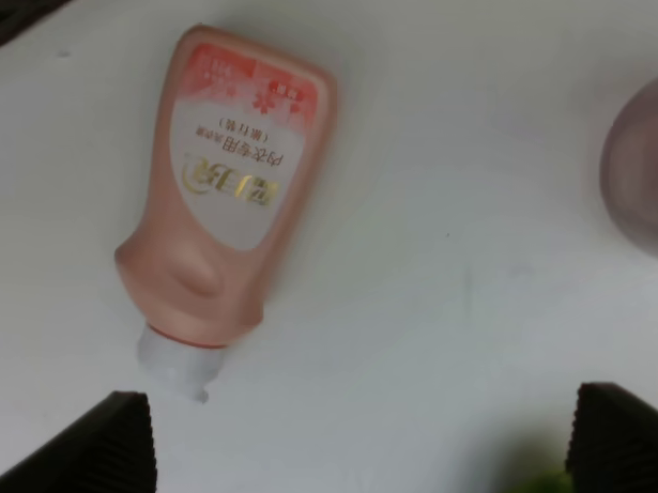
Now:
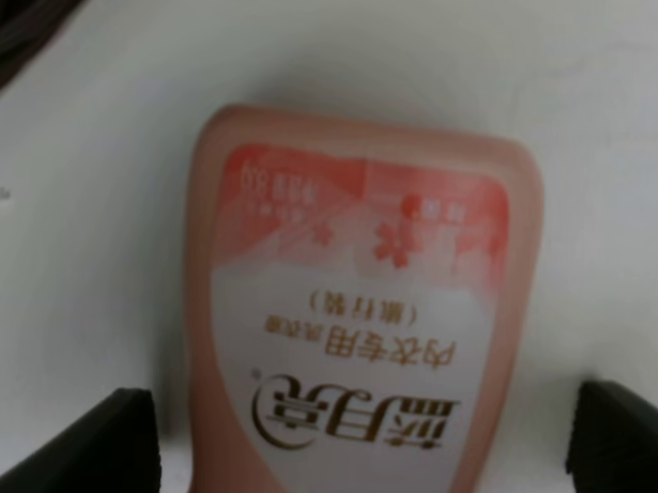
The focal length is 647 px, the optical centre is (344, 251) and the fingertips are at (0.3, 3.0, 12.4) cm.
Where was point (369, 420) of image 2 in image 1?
[236, 185]
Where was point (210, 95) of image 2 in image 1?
[189, 22]
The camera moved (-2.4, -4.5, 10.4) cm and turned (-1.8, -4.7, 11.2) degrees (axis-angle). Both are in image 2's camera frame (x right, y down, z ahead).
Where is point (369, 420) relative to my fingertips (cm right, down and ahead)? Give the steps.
Same point in image 1: (236, 185)
Lens distortion: small
Without the rotation = (236, 185) rotated by (1.8, 4.7, -11.2) degrees = (277, 182)
Parallax in y = 182 − 420 = -238 px
Pixels from centre = 182 − 251 = -69 px
Depth = (focal length × move down − pixels from centre × move ahead) ÷ parallax = (647 × (-4.5) − (-69) × 10.4) ÷ (-238) = (-2911.5 − (-717.6)) ÷ (-238) = -2193.9 ÷ (-238) = 9.2 cm
Right of the camera = (x − centre x) × depth ÷ focal length = (369 − 344) × 9.2 ÷ 647 = 0.4 cm
Down from the camera = (y − centre y) × depth ÷ focal length = (420 − 251) × 9.2 ÷ 647 = 2.4 cm
From the fingertips = (right, down, depth) − fingertips = (0.4, 2.4, 9.2) − (0.3, 3.0, 12.4) = (0.1, -0.6, -3.2) cm
Between the fingers? no
